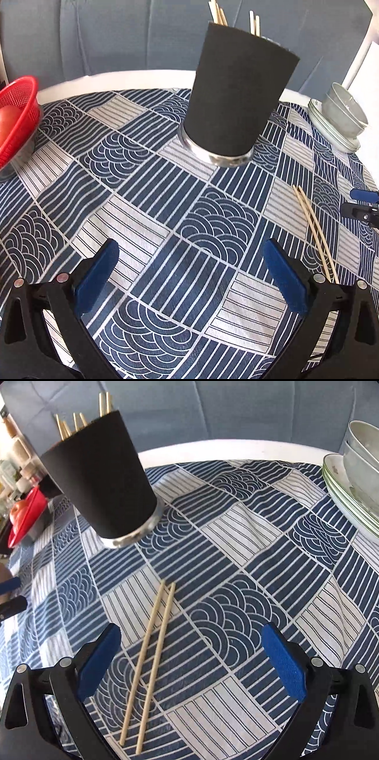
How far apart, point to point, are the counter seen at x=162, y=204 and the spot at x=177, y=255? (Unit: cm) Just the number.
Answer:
5.6
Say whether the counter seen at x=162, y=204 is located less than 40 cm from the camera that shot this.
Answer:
Yes.
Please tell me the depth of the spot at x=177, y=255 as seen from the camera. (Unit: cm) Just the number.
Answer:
16.0
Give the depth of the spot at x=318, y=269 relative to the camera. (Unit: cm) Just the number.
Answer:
17.2
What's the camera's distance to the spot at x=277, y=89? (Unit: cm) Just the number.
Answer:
15.0
